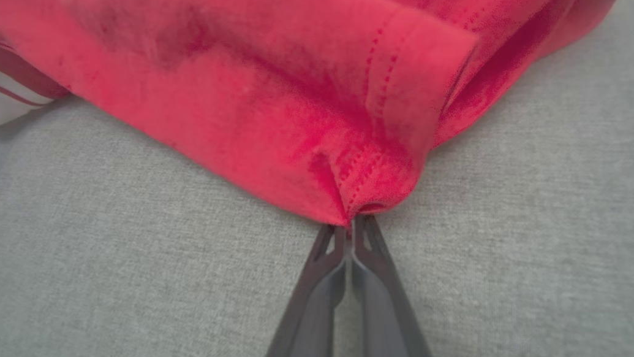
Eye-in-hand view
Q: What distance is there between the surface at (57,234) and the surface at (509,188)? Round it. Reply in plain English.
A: About 8 in apart.
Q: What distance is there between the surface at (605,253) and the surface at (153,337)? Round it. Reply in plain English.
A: About 6 in apart.
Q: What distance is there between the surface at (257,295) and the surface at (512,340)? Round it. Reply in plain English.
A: About 3 in apart.
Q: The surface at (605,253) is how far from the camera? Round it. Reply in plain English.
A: I'd say 3 in.
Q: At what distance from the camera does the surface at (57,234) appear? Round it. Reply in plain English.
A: Looks like 6 in.
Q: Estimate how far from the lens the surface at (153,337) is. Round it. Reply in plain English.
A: The camera is 4 in from the surface at (153,337).
